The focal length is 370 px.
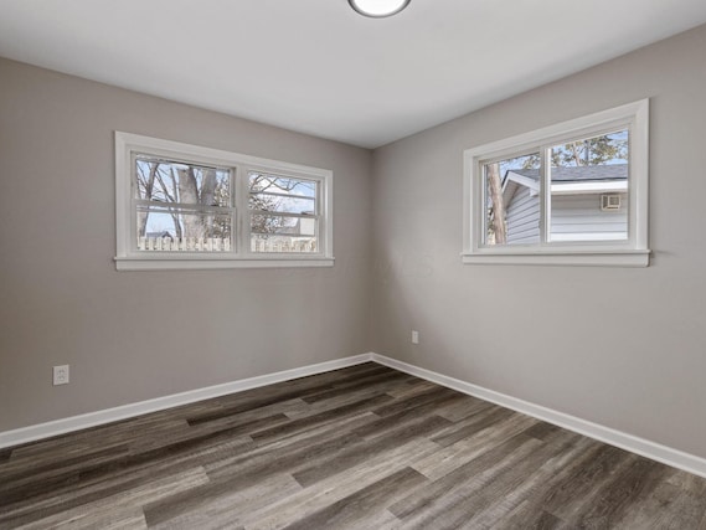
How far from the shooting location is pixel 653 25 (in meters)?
1.99

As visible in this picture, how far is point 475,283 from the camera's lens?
10.3ft

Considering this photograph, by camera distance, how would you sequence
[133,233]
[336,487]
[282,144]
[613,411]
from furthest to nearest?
[282,144]
[133,233]
[613,411]
[336,487]

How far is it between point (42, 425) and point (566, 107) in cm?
413

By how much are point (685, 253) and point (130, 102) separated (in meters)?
3.76

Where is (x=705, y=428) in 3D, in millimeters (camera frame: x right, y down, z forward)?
(1928, 896, 2004)

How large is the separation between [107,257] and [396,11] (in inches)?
97.1

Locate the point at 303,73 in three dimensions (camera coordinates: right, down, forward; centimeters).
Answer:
(-34, -131, 253)

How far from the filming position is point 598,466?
2.09 m

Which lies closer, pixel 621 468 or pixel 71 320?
pixel 621 468

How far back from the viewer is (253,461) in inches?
85.2

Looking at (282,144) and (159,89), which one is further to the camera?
(282,144)

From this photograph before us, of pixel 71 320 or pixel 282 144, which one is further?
pixel 282 144

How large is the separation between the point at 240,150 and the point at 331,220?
1132 mm

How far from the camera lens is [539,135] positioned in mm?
2702

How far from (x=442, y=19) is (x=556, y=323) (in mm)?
2100

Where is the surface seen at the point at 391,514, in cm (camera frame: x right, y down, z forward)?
(18, 116, 171)

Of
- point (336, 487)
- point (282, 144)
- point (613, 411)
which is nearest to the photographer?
point (336, 487)

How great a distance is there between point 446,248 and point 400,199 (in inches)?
31.6

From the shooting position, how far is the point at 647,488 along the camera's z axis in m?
1.89

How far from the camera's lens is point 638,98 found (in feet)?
7.28

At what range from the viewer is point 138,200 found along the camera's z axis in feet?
9.30

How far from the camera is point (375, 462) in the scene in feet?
7.03
